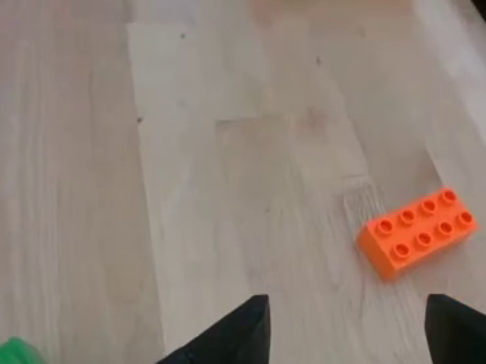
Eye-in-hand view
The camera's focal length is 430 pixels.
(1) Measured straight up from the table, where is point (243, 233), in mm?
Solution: 0 mm.
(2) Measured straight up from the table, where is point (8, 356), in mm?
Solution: 29 mm.
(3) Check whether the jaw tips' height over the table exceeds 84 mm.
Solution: Yes.
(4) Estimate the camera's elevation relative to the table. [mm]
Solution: 217 mm.
